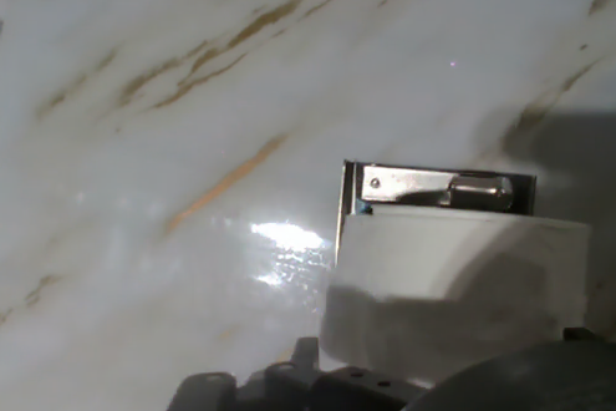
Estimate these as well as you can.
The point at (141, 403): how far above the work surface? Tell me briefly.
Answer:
Measured up from the work surface, the point at (141, 403) is at 0 centimetres.
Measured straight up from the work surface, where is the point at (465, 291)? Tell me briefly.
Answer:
Measured up from the work surface, the point at (465, 291) is at 12 centimetres.
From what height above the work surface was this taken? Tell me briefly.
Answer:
The lens's height over the work surface is 31 centimetres.
